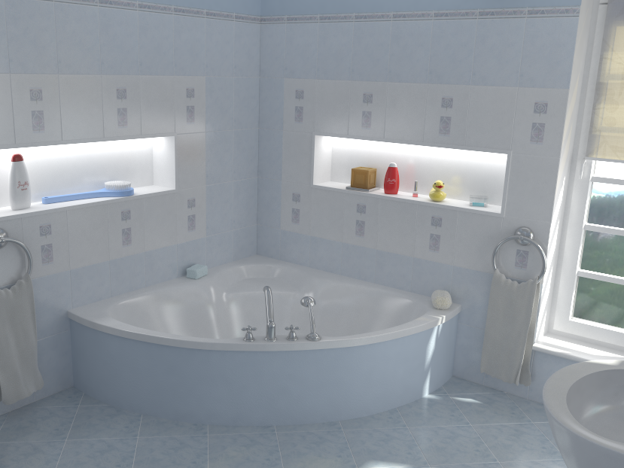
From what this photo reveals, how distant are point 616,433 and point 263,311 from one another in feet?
8.26

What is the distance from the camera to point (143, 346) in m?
3.27

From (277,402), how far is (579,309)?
1719mm

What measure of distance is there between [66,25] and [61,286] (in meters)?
1.31

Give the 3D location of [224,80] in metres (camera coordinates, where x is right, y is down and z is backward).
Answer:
(-0.55, -0.96, -4.18)

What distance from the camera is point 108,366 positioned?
3387mm

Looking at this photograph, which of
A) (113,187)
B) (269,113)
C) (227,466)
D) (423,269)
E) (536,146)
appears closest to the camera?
(227,466)

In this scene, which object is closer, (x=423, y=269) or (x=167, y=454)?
(x=167, y=454)

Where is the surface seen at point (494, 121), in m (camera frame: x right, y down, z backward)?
(0.96, -0.59, -3.56)

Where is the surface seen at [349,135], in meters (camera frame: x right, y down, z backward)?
(0.23, -0.60, -4.10)

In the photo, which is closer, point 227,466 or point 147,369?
point 227,466

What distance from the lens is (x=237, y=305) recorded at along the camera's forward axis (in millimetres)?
4153

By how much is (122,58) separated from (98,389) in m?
1.76

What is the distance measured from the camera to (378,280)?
13.6ft

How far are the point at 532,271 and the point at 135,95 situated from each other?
2.34 meters

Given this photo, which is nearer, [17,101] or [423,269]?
[17,101]

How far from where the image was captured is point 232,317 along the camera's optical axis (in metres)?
4.13

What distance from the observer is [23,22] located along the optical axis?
10.0 feet

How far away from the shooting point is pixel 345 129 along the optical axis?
4113 mm

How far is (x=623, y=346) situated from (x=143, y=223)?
2703 millimetres

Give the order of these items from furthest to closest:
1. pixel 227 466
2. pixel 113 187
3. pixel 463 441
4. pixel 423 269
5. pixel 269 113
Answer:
pixel 269 113, pixel 423 269, pixel 113 187, pixel 463 441, pixel 227 466

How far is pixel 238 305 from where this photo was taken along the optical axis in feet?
13.6

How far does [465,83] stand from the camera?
11.9 ft
